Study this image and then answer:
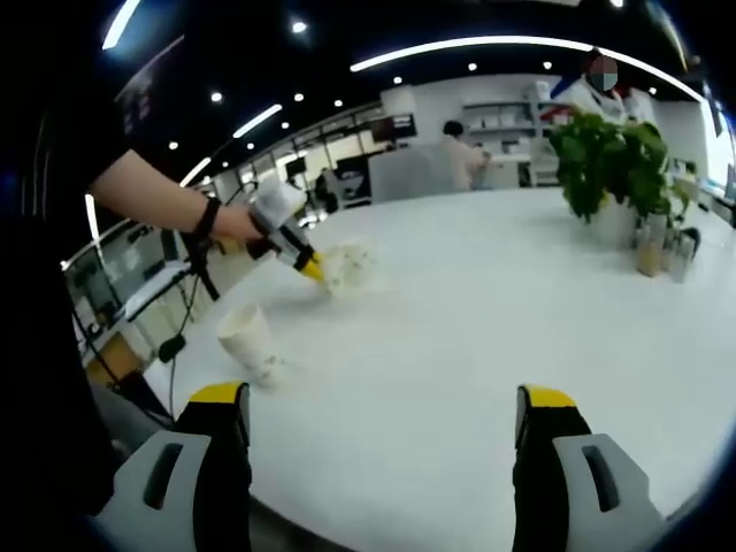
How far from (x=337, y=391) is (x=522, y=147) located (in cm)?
523.4

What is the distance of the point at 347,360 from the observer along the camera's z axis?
32.2 cm

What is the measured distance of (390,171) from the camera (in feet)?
3.824

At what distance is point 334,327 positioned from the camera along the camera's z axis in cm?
39.7

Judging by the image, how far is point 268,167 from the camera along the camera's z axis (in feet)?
17.570

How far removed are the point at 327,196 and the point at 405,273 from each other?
492.6 centimetres

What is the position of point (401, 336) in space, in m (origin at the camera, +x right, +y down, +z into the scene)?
(0.031, 0.079, 0.338)

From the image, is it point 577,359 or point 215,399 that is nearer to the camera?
point 215,399

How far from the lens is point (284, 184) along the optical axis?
341 millimetres

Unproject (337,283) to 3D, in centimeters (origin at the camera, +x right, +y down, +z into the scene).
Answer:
(-8.3, 0.6, 47.3)

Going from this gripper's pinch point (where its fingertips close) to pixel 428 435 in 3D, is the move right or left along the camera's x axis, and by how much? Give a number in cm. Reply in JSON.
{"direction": "right", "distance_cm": 3.5}

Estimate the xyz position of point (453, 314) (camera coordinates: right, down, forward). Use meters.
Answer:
(0.109, 0.051, 0.350)

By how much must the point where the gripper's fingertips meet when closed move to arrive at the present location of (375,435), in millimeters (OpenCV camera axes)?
(-16, 103, 85)

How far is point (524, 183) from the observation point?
7.445ft

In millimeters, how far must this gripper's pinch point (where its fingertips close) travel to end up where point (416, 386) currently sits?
148

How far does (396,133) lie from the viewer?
9.011ft

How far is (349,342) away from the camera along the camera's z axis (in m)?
0.355

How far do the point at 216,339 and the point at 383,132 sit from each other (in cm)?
306.6

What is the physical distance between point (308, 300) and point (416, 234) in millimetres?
366

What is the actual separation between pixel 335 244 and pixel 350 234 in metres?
0.091

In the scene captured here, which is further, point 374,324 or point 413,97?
point 413,97

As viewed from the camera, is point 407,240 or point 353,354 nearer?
point 353,354

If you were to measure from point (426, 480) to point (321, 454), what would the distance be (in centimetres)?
10.9

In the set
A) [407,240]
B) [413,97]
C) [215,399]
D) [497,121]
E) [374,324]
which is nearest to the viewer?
[215,399]

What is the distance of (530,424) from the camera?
0.067 metres

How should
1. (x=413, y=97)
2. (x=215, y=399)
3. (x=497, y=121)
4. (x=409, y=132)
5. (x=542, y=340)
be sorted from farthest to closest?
(x=413, y=97)
(x=497, y=121)
(x=409, y=132)
(x=542, y=340)
(x=215, y=399)

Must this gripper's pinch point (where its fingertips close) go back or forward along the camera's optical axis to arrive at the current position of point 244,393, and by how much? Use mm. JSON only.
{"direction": "back", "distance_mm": 35}
